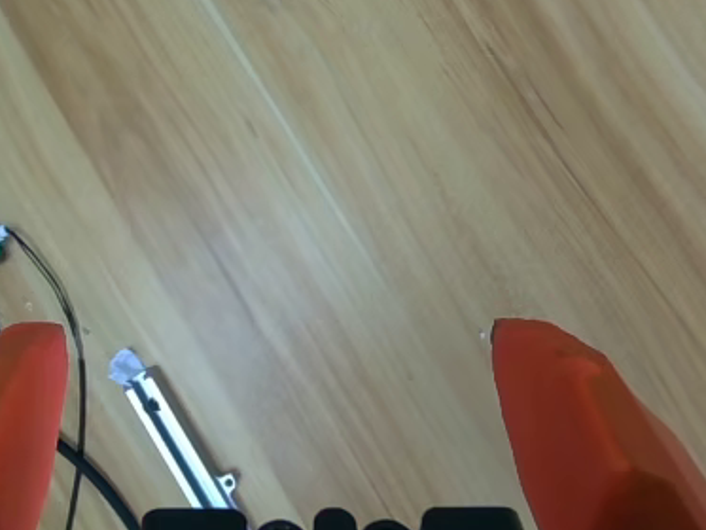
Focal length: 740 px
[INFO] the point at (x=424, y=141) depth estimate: 353 mm.
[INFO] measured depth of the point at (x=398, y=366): 349 mm.
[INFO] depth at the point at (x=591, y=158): 351 mm.
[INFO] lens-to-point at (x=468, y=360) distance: 348 mm.
